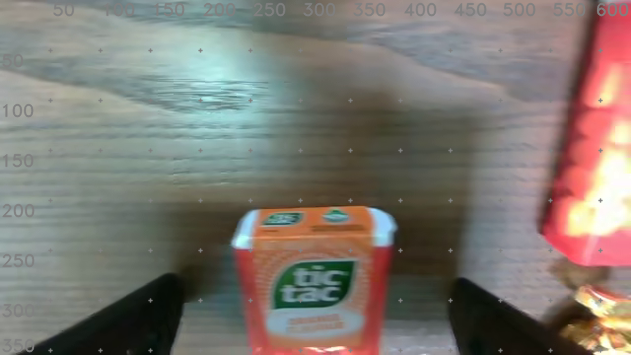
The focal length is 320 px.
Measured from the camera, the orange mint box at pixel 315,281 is 8.0cm away.
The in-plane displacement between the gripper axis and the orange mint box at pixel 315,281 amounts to 0.2cm right and 1.6cm up.
